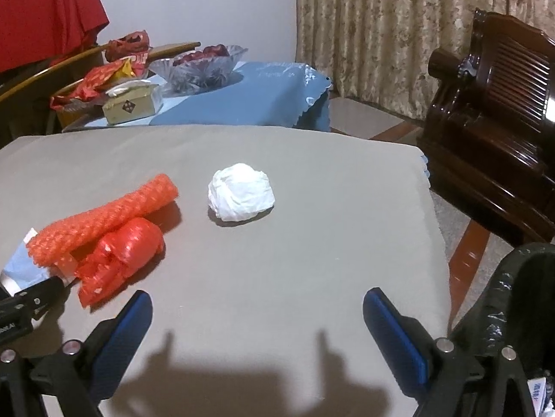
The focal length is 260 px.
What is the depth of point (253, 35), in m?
1.798
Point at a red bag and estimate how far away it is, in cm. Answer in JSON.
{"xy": [120, 260], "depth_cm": 17.7}
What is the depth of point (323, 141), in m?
0.347
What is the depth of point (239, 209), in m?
0.229
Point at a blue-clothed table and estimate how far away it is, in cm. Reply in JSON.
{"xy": [258, 95], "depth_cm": 53.6}
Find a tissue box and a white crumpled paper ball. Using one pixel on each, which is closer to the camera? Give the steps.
Tissue box: pixel (131, 107), depth ≈ 47.1 cm
White crumpled paper ball: pixel (241, 197), depth ≈ 22.8 cm
Compare the depths: 22.8 < 47.1
Closer: white crumpled paper ball
